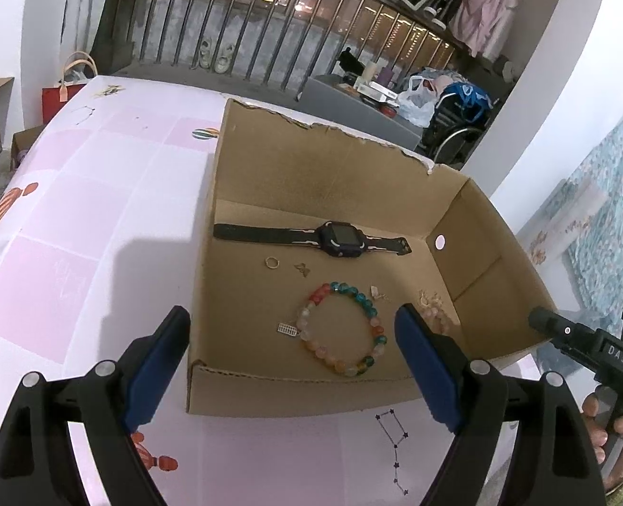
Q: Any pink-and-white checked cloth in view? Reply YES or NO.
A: YES
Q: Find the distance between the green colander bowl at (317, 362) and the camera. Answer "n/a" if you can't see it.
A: n/a
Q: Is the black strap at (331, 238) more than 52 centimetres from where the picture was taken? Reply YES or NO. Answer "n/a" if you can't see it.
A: NO
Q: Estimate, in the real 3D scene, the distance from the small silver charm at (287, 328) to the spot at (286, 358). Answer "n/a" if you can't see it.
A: About 2.6 centimetres
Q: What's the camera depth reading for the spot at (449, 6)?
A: About 114.1 centimetres
